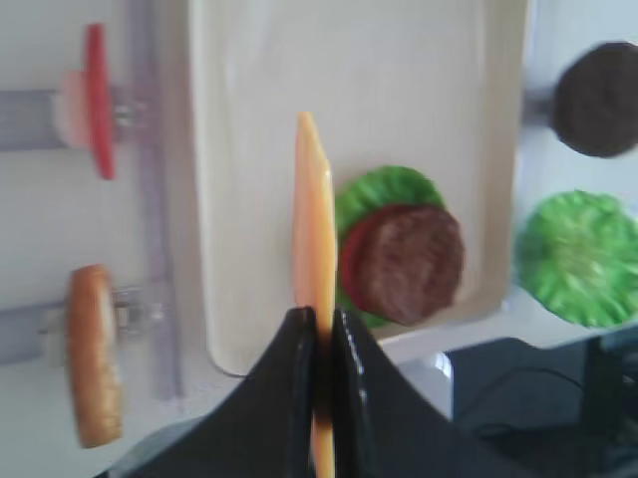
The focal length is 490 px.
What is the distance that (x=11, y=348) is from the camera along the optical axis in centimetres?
29.9

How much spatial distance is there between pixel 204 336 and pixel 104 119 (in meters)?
0.172

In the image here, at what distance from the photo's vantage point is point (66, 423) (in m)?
0.318

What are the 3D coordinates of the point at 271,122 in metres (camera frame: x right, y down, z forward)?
(-0.034, -0.066, 0.340)

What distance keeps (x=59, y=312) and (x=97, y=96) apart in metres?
0.149

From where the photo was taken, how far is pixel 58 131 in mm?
294

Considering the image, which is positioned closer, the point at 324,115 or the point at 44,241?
the point at 44,241

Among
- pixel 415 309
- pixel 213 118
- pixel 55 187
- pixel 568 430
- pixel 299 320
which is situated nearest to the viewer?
pixel 299 320

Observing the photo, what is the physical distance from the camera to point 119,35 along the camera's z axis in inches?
11.75

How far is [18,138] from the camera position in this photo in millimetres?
287

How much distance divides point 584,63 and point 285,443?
40.4 centimetres

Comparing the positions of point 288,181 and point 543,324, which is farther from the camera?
point 543,324

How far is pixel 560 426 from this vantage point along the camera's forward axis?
0.561m

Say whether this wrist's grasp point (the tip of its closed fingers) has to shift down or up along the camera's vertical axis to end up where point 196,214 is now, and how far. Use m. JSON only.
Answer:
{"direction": "up", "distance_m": 0.030}

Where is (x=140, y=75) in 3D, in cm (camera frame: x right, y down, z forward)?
(-11.2, -8.9, 30.5)

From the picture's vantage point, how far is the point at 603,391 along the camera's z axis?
526 millimetres

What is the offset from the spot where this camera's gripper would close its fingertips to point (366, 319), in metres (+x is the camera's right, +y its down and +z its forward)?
(0.033, 0.047, 0.237)

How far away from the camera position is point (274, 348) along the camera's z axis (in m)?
0.095

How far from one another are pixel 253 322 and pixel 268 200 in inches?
3.55

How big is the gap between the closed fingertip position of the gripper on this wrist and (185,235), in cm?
22.6

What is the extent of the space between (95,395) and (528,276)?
35.7 centimetres

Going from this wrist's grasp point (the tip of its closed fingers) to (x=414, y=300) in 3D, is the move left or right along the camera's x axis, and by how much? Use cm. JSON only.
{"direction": "right", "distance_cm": 6.7}

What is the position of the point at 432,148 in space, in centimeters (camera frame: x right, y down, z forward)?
(8.8, -5.4, 38.6)

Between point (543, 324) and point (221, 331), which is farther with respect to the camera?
point (543, 324)

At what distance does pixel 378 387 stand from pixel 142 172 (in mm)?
270

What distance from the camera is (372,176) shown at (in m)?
0.348

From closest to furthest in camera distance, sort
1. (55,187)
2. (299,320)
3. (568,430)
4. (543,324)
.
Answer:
(299,320)
(55,187)
(543,324)
(568,430)
